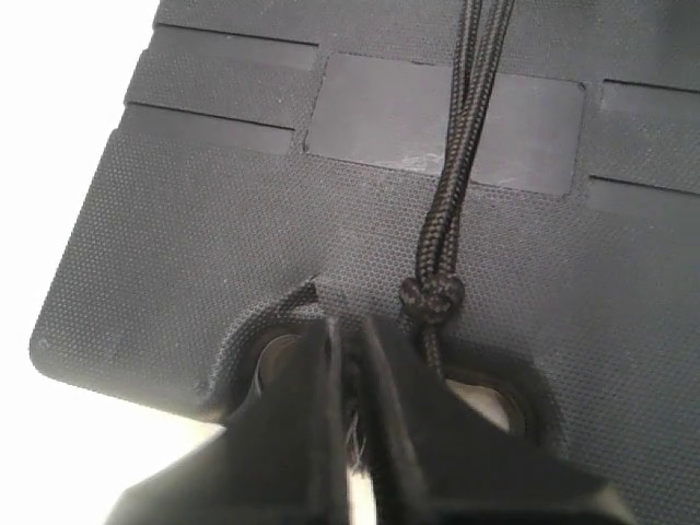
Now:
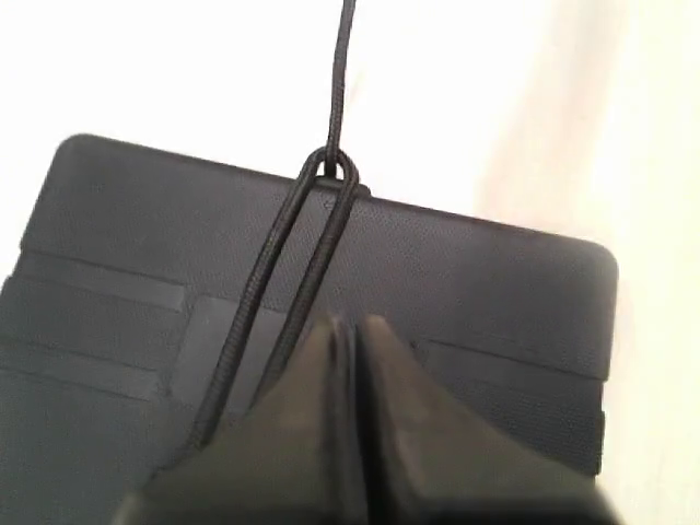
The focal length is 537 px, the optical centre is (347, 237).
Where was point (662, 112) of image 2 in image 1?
out of view
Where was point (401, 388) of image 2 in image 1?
on the gripper
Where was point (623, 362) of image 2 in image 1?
out of view
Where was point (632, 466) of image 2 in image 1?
out of view
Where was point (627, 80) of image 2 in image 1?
out of view
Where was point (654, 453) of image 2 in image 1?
out of view
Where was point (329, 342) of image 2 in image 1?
on the gripper
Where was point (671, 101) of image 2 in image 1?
out of view
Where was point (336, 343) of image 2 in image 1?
on the gripper
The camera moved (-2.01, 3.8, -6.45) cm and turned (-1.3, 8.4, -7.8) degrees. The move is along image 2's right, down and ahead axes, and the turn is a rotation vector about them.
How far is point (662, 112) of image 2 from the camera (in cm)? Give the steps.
Match in image 1: out of view, so can't triangulate
Depth by eye ≈ 31.8 cm
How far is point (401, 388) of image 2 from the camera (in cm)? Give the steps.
Match in image 1: it moves with the camera, so can't triangulate
Depth by eye ≈ 8.2 cm
